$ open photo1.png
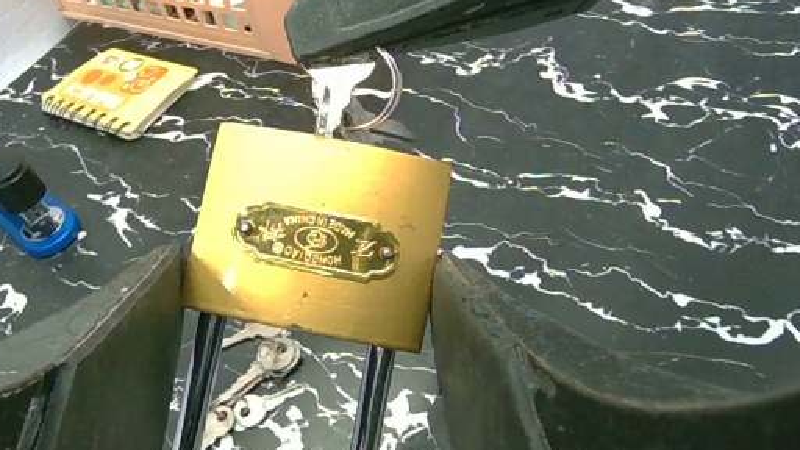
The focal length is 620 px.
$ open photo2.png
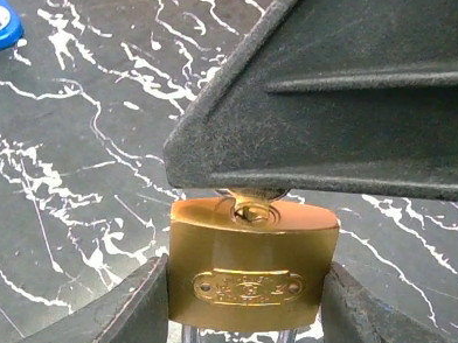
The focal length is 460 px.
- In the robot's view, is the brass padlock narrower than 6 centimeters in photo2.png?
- yes
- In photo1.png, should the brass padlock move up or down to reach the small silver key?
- down
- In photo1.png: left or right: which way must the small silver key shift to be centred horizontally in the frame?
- right
